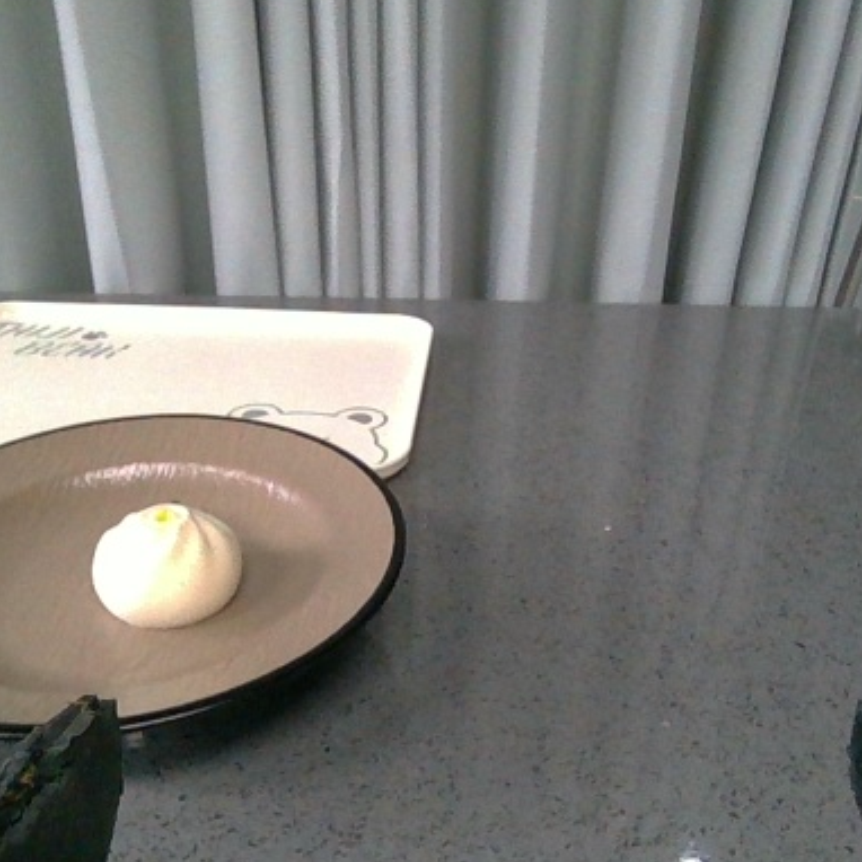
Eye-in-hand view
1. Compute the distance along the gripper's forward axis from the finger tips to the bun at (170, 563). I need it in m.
0.205 m in the pointing direction.
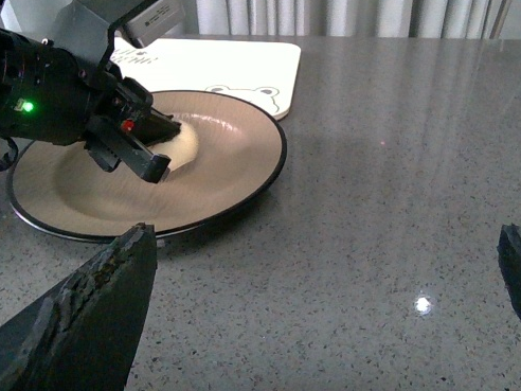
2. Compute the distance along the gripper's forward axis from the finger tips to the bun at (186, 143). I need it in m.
0.226 m in the pointing direction.
